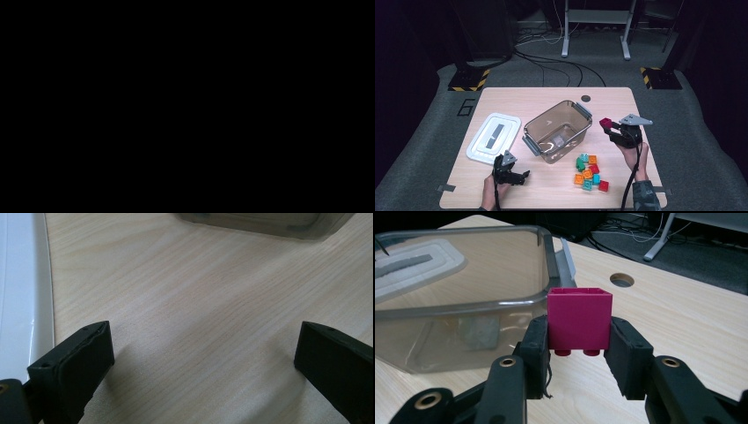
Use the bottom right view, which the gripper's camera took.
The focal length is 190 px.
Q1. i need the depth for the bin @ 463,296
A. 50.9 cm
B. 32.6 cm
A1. B.

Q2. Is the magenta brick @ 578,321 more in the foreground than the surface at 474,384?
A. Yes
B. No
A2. A.

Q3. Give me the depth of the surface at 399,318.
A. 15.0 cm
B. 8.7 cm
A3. A.

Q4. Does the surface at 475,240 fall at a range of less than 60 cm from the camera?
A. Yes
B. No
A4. A.

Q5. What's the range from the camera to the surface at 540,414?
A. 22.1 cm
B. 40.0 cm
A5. A.

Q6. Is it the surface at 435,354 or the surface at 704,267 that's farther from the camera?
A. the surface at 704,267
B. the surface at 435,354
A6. A.

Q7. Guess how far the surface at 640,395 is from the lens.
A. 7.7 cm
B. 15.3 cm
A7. A.

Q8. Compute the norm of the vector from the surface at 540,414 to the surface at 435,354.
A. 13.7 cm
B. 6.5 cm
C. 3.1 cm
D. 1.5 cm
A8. A.

